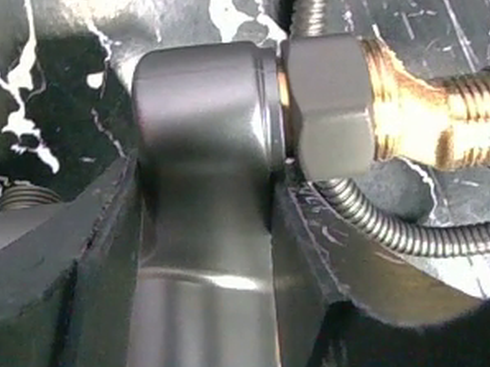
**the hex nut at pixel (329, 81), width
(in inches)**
0.6 in.

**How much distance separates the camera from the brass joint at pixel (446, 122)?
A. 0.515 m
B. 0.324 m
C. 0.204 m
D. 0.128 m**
D.

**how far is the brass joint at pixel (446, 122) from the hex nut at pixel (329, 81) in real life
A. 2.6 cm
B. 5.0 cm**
A.

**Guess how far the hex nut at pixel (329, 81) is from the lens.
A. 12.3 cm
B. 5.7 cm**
A.

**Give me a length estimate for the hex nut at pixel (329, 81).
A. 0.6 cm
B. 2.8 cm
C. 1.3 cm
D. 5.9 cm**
B.

